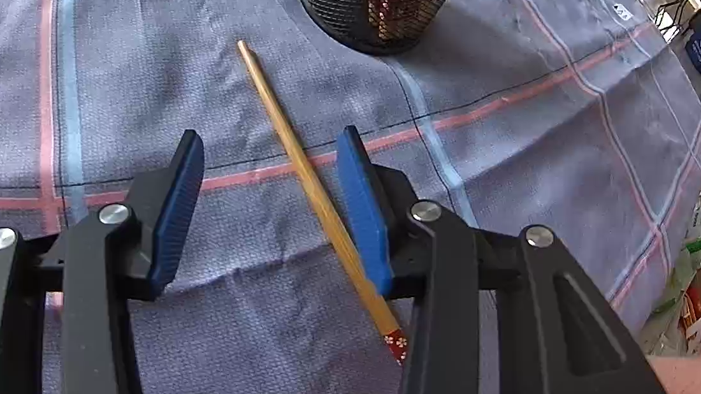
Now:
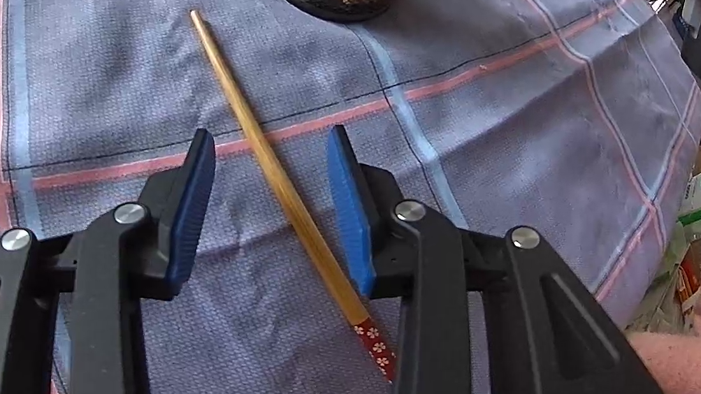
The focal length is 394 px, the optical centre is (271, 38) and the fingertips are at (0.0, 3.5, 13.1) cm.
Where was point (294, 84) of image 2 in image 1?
[333, 112]
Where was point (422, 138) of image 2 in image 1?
[448, 165]
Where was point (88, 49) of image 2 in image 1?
[140, 73]
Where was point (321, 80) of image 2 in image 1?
[358, 109]
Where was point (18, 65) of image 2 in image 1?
[68, 84]
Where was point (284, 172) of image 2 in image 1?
[325, 193]
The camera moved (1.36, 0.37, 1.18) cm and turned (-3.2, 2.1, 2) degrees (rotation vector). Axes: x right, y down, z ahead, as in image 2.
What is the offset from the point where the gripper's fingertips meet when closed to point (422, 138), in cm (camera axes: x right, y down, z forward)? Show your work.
Same point in image 1: (448, 165)
Lens distortion: too large to triangulate
Depth by eye ≈ 16.5 cm
Right of the camera ≈ 6.9 cm
Down from the camera ≈ 4.5 cm
Offset = (right, down, depth) − fingertips = (6.9, 4.5, 16.5) − (0.0, 3.5, 13.1) = (6.9, 1.0, 3.4) cm
Between the fingers? no
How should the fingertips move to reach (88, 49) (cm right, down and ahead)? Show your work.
Same point in image 1: (140, 73)
Lens distortion: too large to triangulate
Depth by eye ≈ 15.6 cm
Right of the camera ≈ -7.8 cm
Down from the camera ≈ 0.5 cm
Offset = (right, down, depth) − fingertips = (-7.8, 0.5, 15.6) − (0.0, 3.5, 13.1) = (-7.8, -3.0, 2.5) cm
Between the fingers? no
